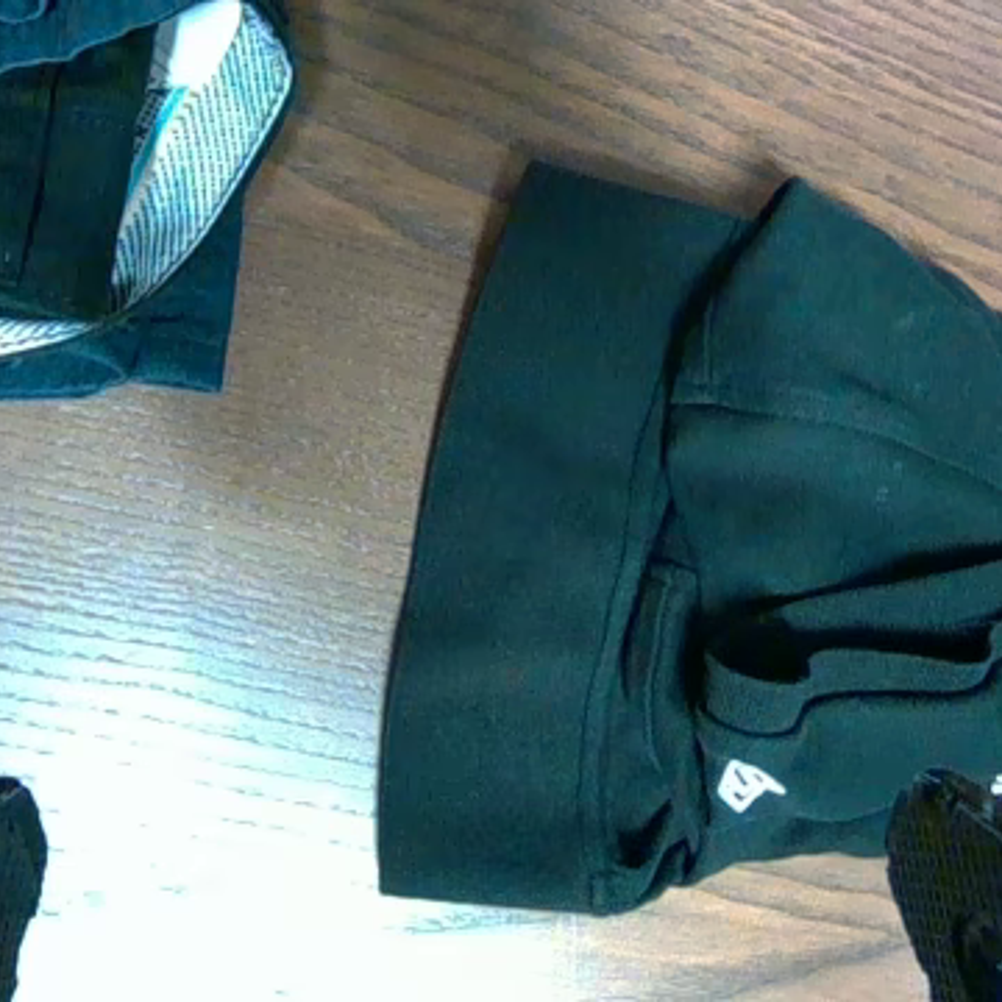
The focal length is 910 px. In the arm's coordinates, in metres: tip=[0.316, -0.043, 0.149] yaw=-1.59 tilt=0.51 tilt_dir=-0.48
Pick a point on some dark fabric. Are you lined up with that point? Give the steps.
Dark fabric: pixel (855, 541)
Spot straight below the gripper: (327, 620)
Gap right in the image ~ 0.159 m
Gap up in the image ~ 0.021 m
Image right, in the arm's axes = (cos(yaw), sin(yaw)) = (cos(-1.59), sin(-1.59)) = (-0.019, -1.000)
Image up, in the arm's axes = (-sin(yaw), cos(yaw)) = (1.000, -0.019)
Move = gap right * image right + gap up * image up = 0.159 * (-0.019, -1.000) + 0.021 * (1.000, -0.019) = (0.018, -0.159) m
Target = tip + move = (0.316, -0.043) + (0.018, -0.159) = (0.334, -0.202) m
Distance to move = sqrt(0.018**2 + (-0.159)**2) = 0.160 m
Lined up (within 0.02 m)? 0.160 >= 0.02, so no
